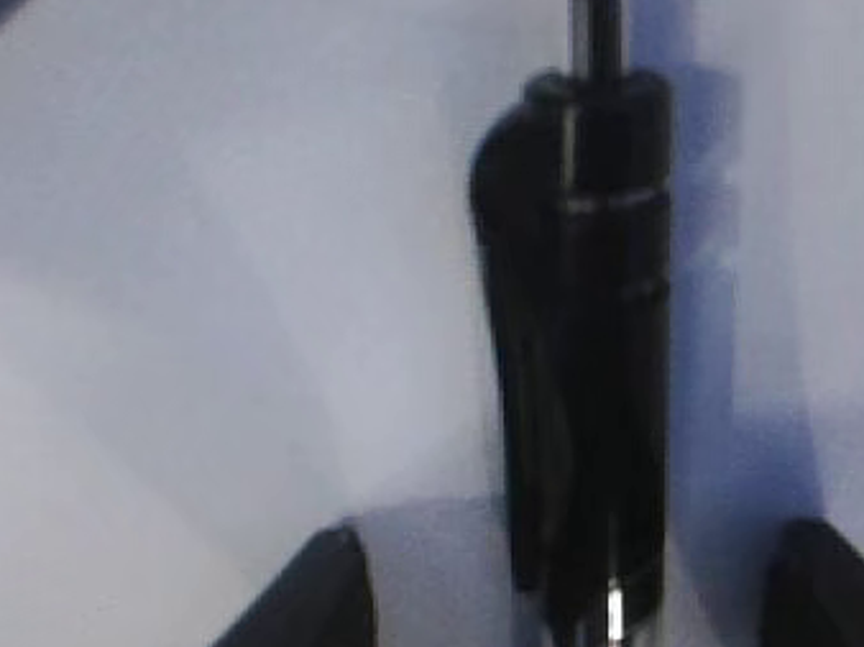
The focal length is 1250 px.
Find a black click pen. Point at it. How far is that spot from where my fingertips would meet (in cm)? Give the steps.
Where the fingertips would meet: pixel (561, 563), depth ≈ 12.1 cm
Black click pen: pixel (581, 502), depth ≈ 10.5 cm
Forward = object depth − fingertip depth = 10.5 − 12.1 = -1.6 cm
Right of the fingertips ≈ 0.2 cm
Down from the fingertips ≈ -0.8 cm
Distance = √(forward² + right² + down²) = √((-1.6)² + 0.2² + (-0.8)²) = 1.8 cm
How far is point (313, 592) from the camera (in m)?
0.103
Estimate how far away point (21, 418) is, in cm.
11.6
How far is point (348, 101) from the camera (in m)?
0.102
